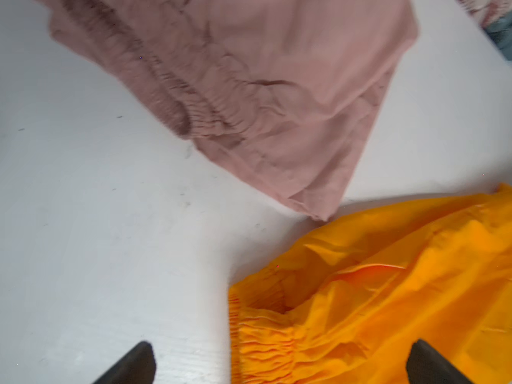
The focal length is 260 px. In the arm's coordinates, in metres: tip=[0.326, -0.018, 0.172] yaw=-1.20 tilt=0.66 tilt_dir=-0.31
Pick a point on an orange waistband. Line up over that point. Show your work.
Orange waistband: pixel (263, 360)
Spot straight below the gripper: (199, 270)
Gap right in the picture ≈ 0.037 m
Gap up in the picture ≈ -0.056 m
Picture right, in the arm's axes = (cos(yaw), sin(yaw)) = (cos(-1.20), sin(-1.20)) = (0.362, -0.932)
Picture up, in the arm's axes = (-sin(yaw), cos(yaw)) = (0.932, 0.362)
Move = gap right × picture right + gap up × picture up = 0.037 × (0.362, -0.932) + (-0.056) × (0.932, 0.362) = (-0.039, -0.055) m
Target = tip + move = (0.326, -0.018) + (-0.039, -0.055) = (0.287, -0.073) m
Distance to move = √((-0.039)² + (-0.055)²) = 0.067 m
Lined up to begin with (within 0.02 m)? 0.067 ≥ 0.02, so no
